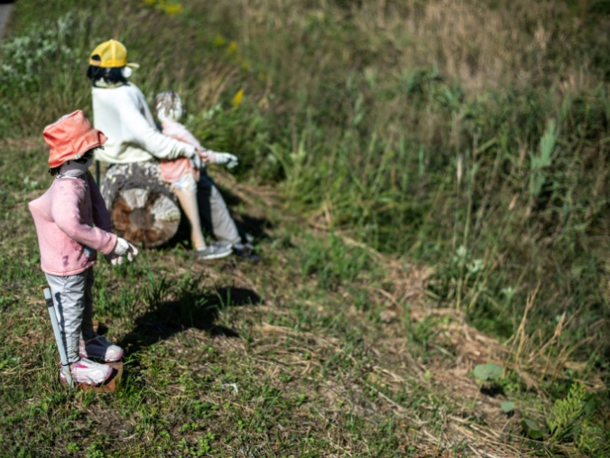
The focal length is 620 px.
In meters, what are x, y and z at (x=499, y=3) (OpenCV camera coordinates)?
(3.06, -3.55, 9.75)

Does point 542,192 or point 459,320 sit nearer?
point 459,320

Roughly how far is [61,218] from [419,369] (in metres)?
2.85

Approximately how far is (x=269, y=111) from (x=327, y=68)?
2.14m

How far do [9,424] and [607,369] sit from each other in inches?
159

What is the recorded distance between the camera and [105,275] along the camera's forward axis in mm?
4042

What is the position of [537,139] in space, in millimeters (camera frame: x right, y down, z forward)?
(2369, -911, 6317)

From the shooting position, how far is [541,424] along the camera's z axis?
4.17 metres

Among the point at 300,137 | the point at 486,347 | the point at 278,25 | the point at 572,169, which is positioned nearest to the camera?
the point at 486,347

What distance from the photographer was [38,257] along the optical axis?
13.2 ft

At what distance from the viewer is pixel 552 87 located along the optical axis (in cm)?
670

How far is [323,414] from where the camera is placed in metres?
3.59

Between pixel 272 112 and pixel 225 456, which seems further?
pixel 272 112

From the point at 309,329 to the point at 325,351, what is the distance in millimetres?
276

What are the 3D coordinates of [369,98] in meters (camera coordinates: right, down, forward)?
(0.84, -1.68, 8.00)

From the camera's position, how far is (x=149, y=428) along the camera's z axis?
301cm

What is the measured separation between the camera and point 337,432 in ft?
11.4

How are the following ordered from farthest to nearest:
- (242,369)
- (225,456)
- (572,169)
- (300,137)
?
(300,137) → (572,169) → (242,369) → (225,456)

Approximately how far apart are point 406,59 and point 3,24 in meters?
5.72

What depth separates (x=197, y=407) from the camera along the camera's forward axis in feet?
10.6

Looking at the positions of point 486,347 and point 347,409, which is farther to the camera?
point 486,347

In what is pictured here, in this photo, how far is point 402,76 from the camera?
8.21 m

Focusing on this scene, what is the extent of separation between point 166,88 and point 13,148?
180 centimetres
